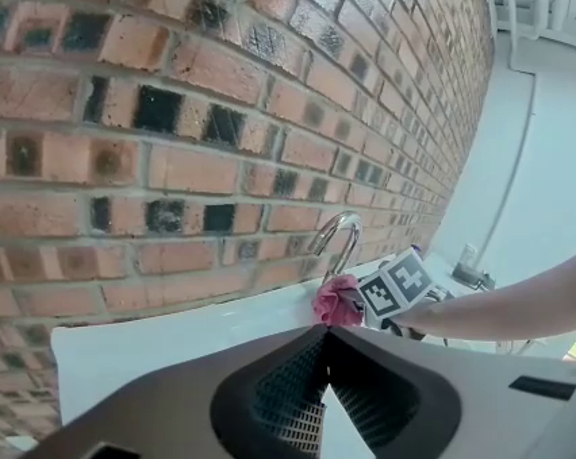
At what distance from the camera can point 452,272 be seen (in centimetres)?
102.9

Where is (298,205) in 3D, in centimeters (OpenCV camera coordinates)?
(1.8, -4.3, 37.2)

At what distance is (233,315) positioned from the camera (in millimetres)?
369

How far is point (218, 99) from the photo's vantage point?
0.216 m

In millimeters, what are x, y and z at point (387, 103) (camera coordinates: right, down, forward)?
(212, -287, 372)

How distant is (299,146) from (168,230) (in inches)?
8.84

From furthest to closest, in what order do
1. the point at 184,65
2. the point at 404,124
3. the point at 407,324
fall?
1. the point at 404,124
2. the point at 407,324
3. the point at 184,65

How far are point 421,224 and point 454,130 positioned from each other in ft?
1.737

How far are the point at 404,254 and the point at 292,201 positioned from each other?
0.206 m

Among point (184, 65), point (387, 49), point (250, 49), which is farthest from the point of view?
point (387, 49)

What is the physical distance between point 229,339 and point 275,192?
0.267 metres

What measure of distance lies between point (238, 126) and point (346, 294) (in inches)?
13.09

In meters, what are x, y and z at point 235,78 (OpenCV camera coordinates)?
(-0.070, -0.179, 0.214)

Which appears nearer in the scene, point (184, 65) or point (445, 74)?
point (184, 65)

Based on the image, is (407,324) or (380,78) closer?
(407,324)

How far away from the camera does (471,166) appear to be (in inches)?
42.76

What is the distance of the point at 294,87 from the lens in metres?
0.256

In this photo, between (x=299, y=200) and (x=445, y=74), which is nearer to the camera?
(x=299, y=200)

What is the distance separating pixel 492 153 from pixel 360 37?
152.5 cm

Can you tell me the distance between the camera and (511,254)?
0.902 m

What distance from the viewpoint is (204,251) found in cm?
30.5

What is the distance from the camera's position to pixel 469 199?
111.9 cm

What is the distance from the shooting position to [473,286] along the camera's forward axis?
2.835 ft
